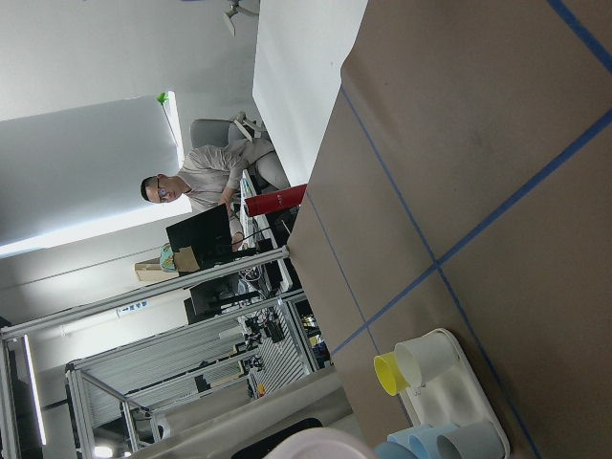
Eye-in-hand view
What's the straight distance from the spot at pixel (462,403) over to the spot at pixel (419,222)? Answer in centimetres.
Around 32 centimeters.
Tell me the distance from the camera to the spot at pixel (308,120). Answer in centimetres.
Around 135 centimeters.
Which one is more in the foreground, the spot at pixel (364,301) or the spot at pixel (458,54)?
Looks like the spot at pixel (458,54).
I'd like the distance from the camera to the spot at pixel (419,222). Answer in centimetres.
74 centimeters.
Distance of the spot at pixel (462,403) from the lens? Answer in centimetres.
Roughly 76 centimeters from the viewpoint.
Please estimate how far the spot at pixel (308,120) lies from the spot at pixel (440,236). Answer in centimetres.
Approximately 76 centimeters.
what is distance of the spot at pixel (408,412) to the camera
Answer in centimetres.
Close to 98 centimeters.
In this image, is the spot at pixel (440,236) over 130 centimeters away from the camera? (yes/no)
no
